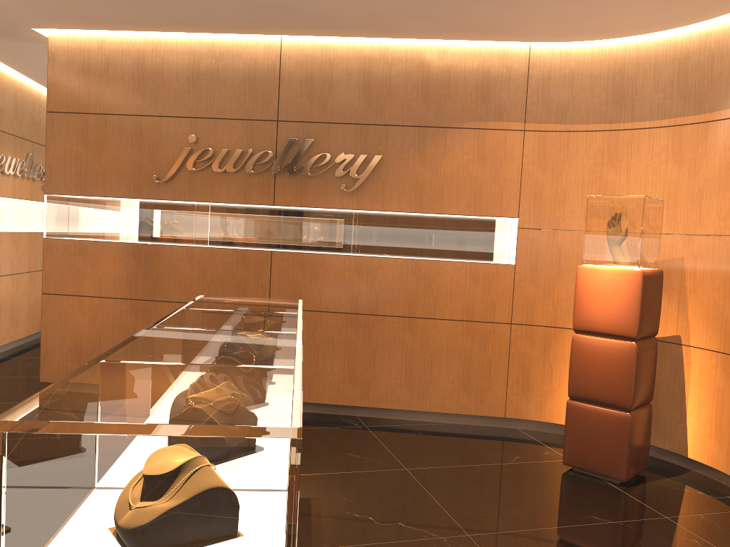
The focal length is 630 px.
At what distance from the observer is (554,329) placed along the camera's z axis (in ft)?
17.8

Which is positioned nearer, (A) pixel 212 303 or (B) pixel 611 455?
(A) pixel 212 303

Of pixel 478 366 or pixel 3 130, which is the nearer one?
pixel 478 366

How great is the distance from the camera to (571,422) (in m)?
4.57

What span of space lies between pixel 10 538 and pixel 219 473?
42 centimetres

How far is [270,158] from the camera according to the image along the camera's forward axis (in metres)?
5.55

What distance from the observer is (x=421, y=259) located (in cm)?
554

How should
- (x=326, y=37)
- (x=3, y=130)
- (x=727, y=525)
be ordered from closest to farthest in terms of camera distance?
(x=727, y=525) → (x=326, y=37) → (x=3, y=130)

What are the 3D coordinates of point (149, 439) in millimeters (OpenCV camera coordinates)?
(-427, 328, 1252)

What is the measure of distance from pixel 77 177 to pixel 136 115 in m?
0.80

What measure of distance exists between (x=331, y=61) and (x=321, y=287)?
198 cm

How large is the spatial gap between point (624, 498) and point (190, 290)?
12.7 feet

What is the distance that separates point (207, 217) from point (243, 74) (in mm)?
1307

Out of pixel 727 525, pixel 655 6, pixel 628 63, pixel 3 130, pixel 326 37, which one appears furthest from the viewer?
pixel 3 130

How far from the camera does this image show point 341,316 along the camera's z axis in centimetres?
562

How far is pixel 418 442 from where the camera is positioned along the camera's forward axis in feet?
16.6

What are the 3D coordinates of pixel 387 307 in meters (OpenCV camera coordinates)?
(0.20, 0.30, 5.58)

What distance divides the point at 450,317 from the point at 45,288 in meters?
3.73

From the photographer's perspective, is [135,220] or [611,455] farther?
[135,220]

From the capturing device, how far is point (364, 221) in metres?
5.56

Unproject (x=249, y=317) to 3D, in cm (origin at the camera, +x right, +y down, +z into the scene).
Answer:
(-52, 20, 287)

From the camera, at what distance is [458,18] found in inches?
189

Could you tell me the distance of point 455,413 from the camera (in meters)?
5.57
